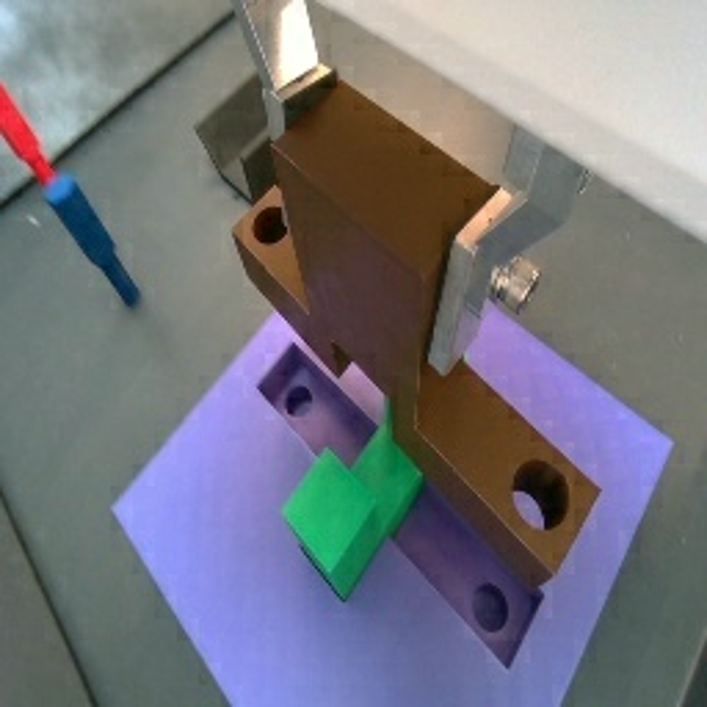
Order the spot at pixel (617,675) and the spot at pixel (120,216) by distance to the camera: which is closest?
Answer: The spot at pixel (617,675).
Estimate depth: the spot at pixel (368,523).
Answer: 19.3cm.
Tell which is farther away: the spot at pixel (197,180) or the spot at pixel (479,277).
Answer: The spot at pixel (197,180).
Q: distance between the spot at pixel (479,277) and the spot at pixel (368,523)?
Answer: 10.9cm.
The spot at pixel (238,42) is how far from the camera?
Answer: 53.8cm.
